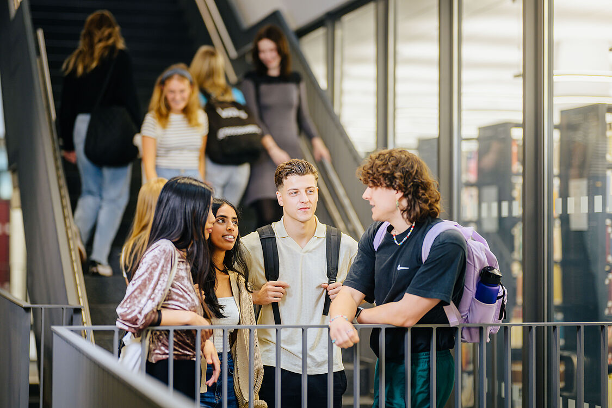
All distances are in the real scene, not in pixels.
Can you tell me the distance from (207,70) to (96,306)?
2.44 meters

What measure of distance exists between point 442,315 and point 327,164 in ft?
12.8

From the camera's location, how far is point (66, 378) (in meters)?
2.74

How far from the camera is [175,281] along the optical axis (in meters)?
2.94

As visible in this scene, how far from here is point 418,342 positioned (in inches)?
120

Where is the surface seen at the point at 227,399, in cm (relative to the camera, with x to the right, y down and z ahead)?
(-34, 84, 307)

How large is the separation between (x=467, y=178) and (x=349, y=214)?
3.70ft

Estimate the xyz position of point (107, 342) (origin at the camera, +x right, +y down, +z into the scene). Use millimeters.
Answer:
(-1492, 1041, 5359)

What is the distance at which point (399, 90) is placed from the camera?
805cm

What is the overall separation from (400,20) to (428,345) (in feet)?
18.4

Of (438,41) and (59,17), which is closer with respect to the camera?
(438,41)

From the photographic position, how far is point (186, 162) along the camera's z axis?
591 cm

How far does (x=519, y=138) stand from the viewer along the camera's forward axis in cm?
566

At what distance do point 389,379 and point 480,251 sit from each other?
682 mm

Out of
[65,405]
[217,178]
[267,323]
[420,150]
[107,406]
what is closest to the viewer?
[107,406]

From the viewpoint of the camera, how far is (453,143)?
6.75m

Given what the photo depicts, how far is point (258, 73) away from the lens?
6.71m

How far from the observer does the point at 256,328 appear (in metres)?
2.97

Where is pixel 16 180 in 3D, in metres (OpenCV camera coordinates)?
(-3.40, -0.28, 8.38)

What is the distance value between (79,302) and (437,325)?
111 inches

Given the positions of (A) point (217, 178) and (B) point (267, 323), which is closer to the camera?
(B) point (267, 323)

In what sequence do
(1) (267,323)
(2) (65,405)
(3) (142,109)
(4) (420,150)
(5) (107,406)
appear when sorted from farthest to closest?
1. (3) (142,109)
2. (4) (420,150)
3. (1) (267,323)
4. (2) (65,405)
5. (5) (107,406)

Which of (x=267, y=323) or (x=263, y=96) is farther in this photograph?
(x=263, y=96)
